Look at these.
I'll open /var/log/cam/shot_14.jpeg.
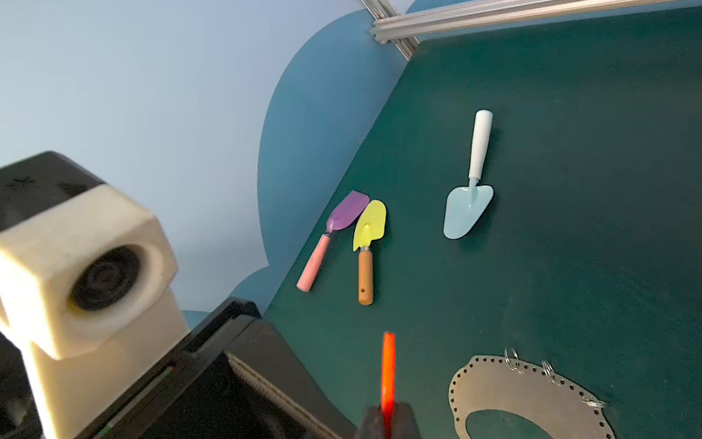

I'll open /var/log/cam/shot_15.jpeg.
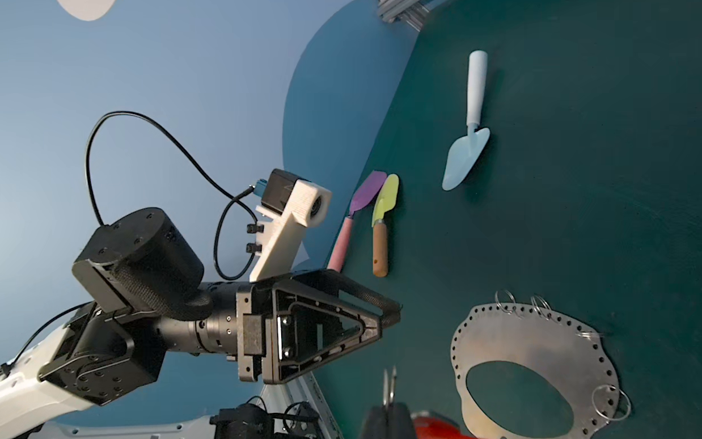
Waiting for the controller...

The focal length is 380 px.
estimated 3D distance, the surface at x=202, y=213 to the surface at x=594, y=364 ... 0.677 m
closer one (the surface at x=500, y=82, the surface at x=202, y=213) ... The surface at x=500, y=82
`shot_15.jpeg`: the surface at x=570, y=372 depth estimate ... 0.290 m
